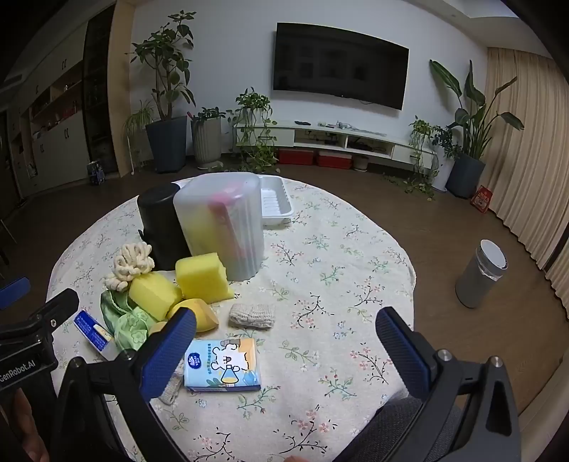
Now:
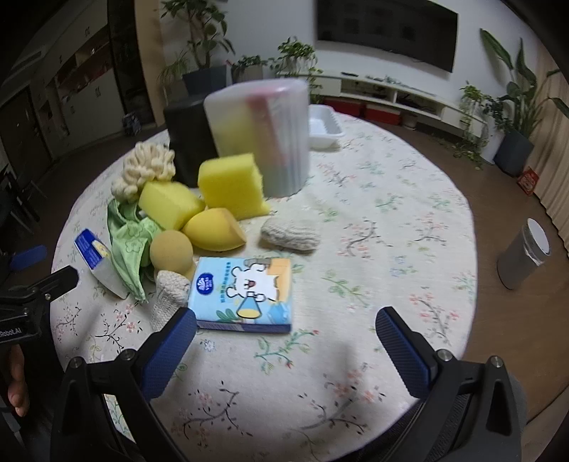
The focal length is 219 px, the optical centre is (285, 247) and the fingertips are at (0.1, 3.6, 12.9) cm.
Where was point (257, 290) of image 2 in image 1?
[233, 364]
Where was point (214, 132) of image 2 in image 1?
[183, 228]
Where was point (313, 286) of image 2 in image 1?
[273, 354]
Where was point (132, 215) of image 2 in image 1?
[124, 304]
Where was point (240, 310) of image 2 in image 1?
[223, 378]
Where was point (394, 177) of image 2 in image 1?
[337, 247]
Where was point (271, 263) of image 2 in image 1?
[240, 343]
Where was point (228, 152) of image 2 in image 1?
[196, 247]
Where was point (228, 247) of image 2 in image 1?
[206, 329]
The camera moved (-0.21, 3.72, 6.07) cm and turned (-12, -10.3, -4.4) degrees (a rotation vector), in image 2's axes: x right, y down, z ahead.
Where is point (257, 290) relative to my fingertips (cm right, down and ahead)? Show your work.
Match in image 1: (233, 364)
Lens distortion: too large to triangulate
Depth ≈ 14.4 cm
Right of the camera = (x - centre x) × depth / focal length = (257 - 285) × 14.4 / 219 = -1.8 cm
Down from the camera = (y - centre y) × depth / focal length = (290 - 247) × 14.4 / 219 = 2.8 cm
Offset = (right, down, depth) - fingertips = (-1.8, 2.8, 14.4) - (0.1, 3.6, 12.9) = (-1.9, -0.8, 1.5) cm
Would closing now pinch that exact spot? no
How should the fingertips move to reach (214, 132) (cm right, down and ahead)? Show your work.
Match in image 1: (183, 228)
Lens distortion: too large to triangulate
Depth ≈ 20.7 cm
Right of the camera ≈ -7.8 cm
Down from the camera ≈ -12.6 cm
Offset = (right, down, depth) - fingertips = (-7.8, -12.6, 20.7) - (0.1, 3.6, 12.9) = (-7.9, -16.2, 7.8) cm
Would closing now pinch that exact spot? no
